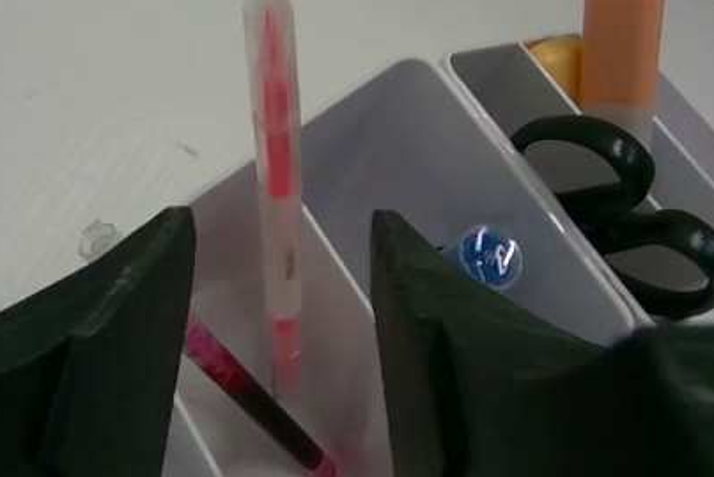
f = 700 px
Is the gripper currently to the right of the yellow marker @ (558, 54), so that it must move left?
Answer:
No
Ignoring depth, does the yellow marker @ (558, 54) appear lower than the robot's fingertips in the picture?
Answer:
No
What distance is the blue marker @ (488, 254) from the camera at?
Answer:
169 mm
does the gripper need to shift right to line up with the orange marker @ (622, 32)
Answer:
Yes
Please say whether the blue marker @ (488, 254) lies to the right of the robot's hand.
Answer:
Yes
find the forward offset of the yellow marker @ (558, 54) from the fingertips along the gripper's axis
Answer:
88 mm
